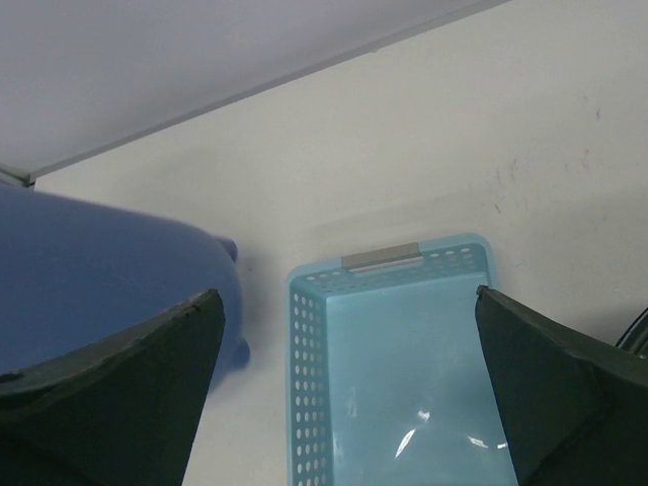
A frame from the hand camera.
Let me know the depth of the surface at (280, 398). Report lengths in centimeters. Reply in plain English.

The z-distance from the camera to the surface at (280, 398) is 51.0 cm.

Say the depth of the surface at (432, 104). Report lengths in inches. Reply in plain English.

From the viewpoint of this photo, the surface at (432, 104) is 22.0 in away.

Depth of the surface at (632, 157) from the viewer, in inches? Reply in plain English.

Looking through the camera, the surface at (632, 157) is about 17.2 in away.

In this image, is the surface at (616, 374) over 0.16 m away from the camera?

no

